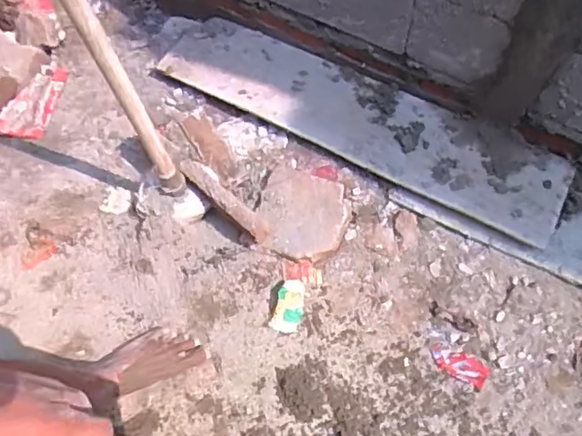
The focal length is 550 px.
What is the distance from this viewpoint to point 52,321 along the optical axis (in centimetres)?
112.5

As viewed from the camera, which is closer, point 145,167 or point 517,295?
point 517,295

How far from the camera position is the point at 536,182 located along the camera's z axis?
1156mm

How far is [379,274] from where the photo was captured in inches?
45.62

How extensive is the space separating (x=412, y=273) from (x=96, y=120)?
2.679 feet

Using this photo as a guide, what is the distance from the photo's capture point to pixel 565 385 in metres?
1.049

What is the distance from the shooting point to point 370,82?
1302 millimetres

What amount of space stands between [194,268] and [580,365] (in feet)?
2.541

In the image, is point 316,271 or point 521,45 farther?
point 316,271

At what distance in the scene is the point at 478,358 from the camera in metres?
1.088

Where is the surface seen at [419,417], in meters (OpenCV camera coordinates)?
(0.240, 0.373, 1.037)

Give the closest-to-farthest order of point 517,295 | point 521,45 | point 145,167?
point 521,45
point 517,295
point 145,167

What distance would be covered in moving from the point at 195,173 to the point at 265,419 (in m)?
0.498

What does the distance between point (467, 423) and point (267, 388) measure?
0.376m

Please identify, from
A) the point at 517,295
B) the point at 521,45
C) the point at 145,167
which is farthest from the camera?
the point at 145,167

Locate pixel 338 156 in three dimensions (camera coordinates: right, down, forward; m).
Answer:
(0.107, -0.137, 1.234)

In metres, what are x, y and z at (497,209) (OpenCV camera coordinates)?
(0.432, -0.019, 1.152)

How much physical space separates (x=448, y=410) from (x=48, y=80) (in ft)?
3.942

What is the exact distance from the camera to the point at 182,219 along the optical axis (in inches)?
45.36

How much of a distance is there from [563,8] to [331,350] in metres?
0.737

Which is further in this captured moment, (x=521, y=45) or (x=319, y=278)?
(x=319, y=278)

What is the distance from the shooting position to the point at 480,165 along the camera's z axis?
118.2cm

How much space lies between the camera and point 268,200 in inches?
46.24
